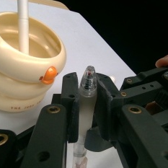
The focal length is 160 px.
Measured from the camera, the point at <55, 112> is 7.3 cm away.
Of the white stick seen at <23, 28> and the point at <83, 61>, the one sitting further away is the point at <83, 61>.
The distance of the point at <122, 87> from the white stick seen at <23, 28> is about 13.6 cm.
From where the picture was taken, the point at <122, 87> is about 15.6 cm away.
